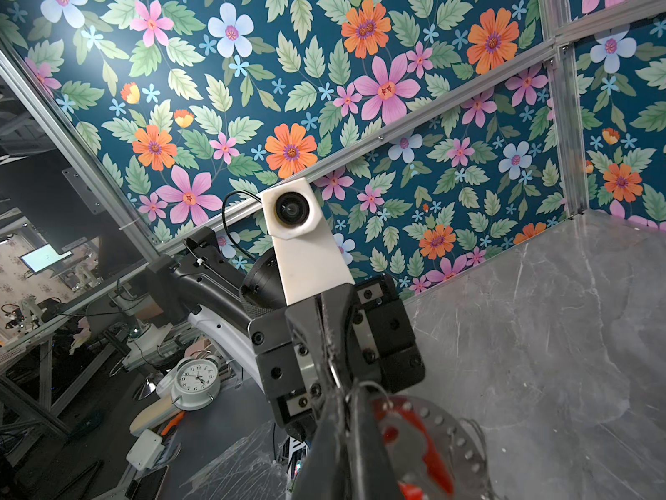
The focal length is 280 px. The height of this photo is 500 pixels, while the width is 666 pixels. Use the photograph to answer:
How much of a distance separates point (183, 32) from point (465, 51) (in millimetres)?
594

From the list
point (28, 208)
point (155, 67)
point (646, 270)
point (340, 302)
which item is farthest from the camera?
point (28, 208)

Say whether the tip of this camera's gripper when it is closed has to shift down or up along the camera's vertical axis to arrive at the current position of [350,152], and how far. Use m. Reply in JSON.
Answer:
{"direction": "up", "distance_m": 0.257}

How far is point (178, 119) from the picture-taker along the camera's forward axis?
61.2 cm

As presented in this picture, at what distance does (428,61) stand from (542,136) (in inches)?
13.82

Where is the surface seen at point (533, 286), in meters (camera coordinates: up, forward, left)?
(-0.073, 0.581, -0.430)

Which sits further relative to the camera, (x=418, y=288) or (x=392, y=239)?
(x=418, y=288)

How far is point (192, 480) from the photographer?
60.3 centimetres

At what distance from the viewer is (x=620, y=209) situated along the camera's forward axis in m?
0.627

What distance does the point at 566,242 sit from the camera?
0.638 m

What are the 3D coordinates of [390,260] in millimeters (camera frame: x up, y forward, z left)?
(-26, 775, -165)

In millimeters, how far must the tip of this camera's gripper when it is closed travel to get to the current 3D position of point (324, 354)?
21

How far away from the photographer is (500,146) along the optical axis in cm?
68.2

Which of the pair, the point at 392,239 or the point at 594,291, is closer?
the point at 594,291

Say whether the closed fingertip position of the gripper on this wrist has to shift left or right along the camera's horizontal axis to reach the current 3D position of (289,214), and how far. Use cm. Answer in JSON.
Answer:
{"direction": "left", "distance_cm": 3.1}

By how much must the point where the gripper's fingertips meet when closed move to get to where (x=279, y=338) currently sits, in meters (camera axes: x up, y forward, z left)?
(-0.004, 0.083, 0.037)

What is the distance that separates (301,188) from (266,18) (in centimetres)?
56.4

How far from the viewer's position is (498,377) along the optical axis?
471mm

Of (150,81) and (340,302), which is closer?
(340,302)

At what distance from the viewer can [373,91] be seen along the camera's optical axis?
618 mm

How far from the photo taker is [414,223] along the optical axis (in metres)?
0.741

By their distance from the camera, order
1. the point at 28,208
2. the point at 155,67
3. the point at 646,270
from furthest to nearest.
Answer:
the point at 28,208 → the point at 155,67 → the point at 646,270

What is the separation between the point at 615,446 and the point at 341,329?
17.63 inches

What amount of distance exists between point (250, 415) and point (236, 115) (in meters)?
0.635

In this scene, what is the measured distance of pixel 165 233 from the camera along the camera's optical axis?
69.6cm

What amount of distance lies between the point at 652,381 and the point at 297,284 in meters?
0.510

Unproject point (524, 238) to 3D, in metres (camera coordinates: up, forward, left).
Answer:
(0.029, 0.780, -0.552)
